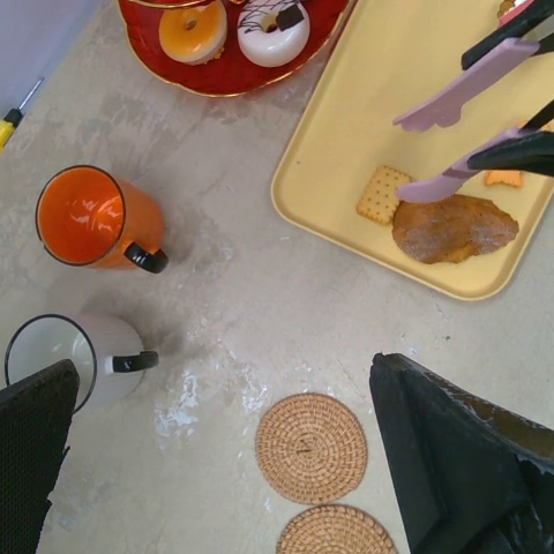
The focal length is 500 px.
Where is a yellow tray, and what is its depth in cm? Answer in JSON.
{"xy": [395, 62], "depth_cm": 44.8}
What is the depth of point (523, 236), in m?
0.41
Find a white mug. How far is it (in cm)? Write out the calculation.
Position in the image: (96, 341)
Edge pixels: (5, 362), (157, 362)
Apparent size = 157 - 5 = 152 px
Actual size ≈ 13.0 cm
Depth = focal length × actual size / apparent size = 500 × 13.0 / 152 = 42.8 cm
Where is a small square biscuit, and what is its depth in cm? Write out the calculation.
Position in the image: (377, 204)
Edge pixels: (370, 220), (395, 170)
Apparent size = √((395 - 370)² + (220 - 170)²) = 56 px
Actual size ≈ 4.9 cm
Depth = focal length × actual size / apparent size = 500 × 4.9 / 56 = 43.8 cm
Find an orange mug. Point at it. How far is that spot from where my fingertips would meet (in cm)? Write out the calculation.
Where the fingertips would meet: pixel (231, 365), depth ≈ 14.8 cm
Orange mug: pixel (98, 218), depth ≈ 48.8 cm
Forward = object depth - fingertip depth = 48.8 - 14.8 = 34.0 cm
Right of the fingertips ≈ -14.9 cm
Down from the fingertips ≈ -8.7 cm
Straight-line distance = √(forward² + right² + down²) = √(34.0² + (-14.9)² + (-8.7)²) = 38.1 cm
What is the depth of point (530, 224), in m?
0.41
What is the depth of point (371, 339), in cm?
44.1
